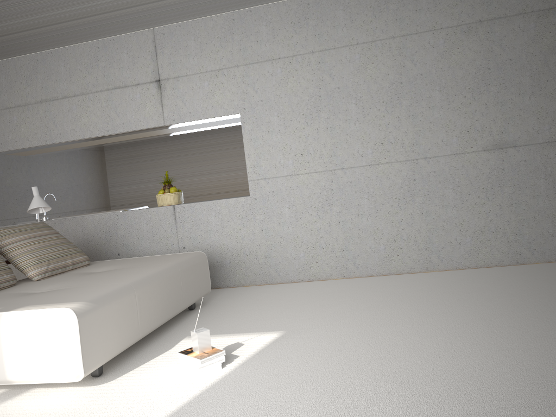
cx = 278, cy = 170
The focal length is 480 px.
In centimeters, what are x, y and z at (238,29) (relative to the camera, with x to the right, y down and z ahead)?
(-45, -162, 550)

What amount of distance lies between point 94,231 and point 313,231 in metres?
2.71

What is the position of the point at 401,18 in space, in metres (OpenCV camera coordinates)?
(1.31, -1.62, 5.10)

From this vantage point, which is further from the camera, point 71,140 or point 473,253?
point 71,140

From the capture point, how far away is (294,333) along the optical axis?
3520mm

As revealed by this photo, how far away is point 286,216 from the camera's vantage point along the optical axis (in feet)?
17.6

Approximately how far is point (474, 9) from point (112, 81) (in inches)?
164

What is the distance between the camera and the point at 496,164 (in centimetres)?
489

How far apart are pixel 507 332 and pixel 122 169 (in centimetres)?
882

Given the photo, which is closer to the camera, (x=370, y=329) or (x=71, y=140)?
(x=370, y=329)

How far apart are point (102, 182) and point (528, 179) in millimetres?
8257

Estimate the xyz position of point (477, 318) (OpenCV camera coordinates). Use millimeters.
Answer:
(1382, 1032, 3325)

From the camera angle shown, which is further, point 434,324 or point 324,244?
point 324,244

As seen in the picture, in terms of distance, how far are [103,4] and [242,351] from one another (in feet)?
12.1

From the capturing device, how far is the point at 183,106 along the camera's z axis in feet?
18.5

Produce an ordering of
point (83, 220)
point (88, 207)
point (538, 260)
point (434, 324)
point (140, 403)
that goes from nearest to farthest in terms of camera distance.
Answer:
point (140, 403), point (434, 324), point (538, 260), point (83, 220), point (88, 207)

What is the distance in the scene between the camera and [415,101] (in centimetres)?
506

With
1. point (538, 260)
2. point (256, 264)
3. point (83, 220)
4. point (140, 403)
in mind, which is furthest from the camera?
point (83, 220)

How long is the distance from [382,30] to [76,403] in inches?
171

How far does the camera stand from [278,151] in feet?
17.7

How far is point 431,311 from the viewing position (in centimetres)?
363

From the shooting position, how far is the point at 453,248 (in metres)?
4.97

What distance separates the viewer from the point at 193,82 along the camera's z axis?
5.62 metres
